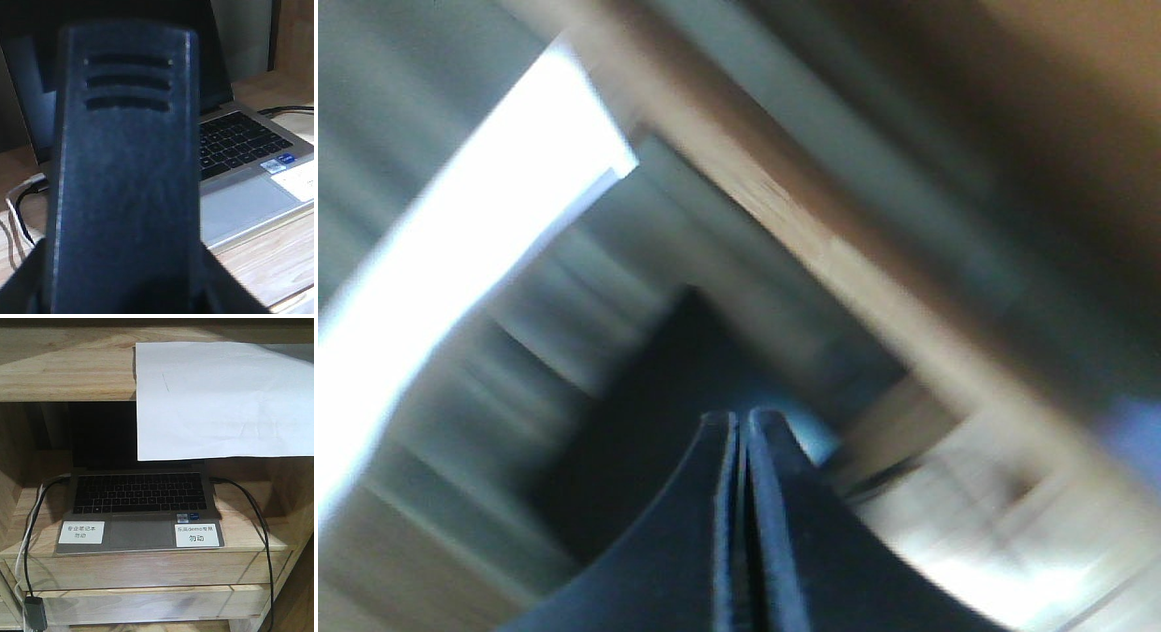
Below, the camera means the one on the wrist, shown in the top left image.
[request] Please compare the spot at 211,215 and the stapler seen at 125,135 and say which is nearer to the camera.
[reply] stapler seen at 125,135
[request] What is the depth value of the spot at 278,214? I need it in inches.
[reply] 19.4
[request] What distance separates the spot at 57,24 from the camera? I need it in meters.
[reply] 0.577
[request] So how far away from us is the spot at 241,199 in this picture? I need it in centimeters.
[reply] 51.2
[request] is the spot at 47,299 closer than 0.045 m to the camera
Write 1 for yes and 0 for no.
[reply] 0
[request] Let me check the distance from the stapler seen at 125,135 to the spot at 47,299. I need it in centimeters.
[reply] 3.5
